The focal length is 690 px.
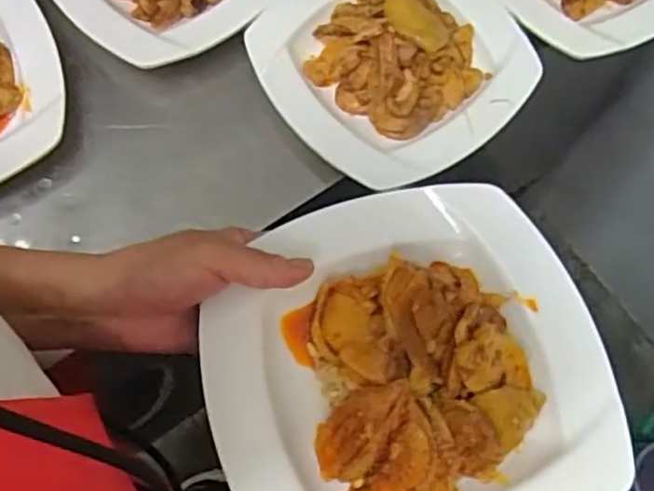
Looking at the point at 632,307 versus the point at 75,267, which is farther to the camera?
the point at 632,307

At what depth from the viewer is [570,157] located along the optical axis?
1.135 m

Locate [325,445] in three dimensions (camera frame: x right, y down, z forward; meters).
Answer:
(-0.001, 0.104, 0.355)

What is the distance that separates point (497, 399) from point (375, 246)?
10.7 cm

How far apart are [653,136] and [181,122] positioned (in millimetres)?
742

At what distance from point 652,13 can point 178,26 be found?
0.381 meters

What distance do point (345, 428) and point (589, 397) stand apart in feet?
0.419

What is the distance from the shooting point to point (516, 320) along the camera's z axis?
381 millimetres

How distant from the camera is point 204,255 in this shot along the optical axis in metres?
0.354

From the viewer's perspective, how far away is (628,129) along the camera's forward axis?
102.8cm

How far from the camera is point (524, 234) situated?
389 mm

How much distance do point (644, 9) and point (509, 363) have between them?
36.9 centimetres

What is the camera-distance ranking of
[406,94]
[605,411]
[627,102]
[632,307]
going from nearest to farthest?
1. [605,411]
2. [406,94]
3. [627,102]
4. [632,307]

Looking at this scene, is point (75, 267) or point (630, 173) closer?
point (75, 267)

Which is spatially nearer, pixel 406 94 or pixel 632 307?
pixel 406 94

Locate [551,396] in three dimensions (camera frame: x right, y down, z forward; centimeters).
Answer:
(11.9, 8.0, 36.2)

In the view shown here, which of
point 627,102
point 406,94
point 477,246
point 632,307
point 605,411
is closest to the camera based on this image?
point 605,411

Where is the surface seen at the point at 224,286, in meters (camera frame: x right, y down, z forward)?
(-0.054, 0.022, 0.361)

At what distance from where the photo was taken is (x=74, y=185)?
0.540 metres

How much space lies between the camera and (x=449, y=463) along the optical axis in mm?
338

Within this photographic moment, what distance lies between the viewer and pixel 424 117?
21.75 inches

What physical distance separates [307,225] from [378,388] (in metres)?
0.105

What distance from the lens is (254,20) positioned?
0.559 meters
